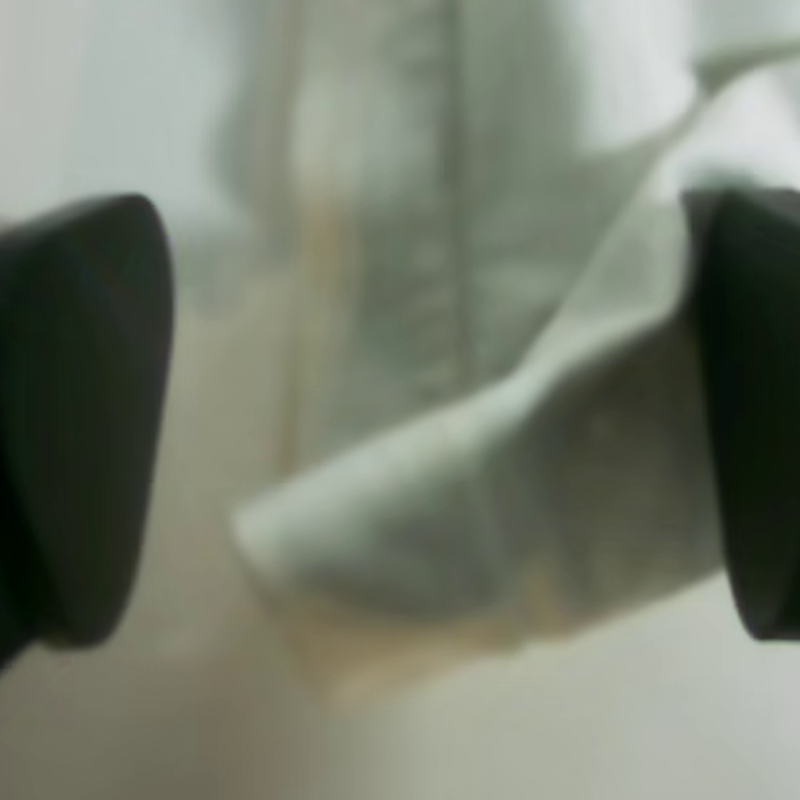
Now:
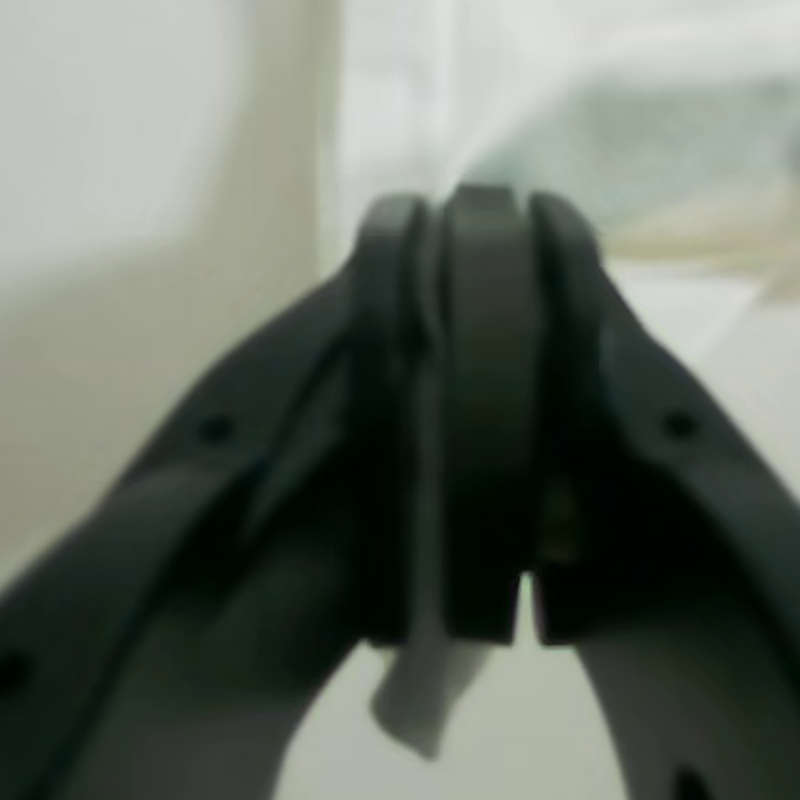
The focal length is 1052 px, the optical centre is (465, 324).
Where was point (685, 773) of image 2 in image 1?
on the gripper
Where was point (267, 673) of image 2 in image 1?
on the gripper
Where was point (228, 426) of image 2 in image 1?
on the gripper
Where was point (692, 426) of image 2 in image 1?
on the gripper
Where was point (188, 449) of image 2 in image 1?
on the gripper
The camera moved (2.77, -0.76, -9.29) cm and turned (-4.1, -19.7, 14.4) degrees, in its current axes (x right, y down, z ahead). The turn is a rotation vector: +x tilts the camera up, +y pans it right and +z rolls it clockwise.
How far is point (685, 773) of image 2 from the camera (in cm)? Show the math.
Match in image 1: it moves with the camera, so can't triangulate
Estimated depth: about 8.1 cm
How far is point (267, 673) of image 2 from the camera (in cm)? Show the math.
Match in image 1: it moves with the camera, so can't triangulate
Estimated depth: about 8.7 cm
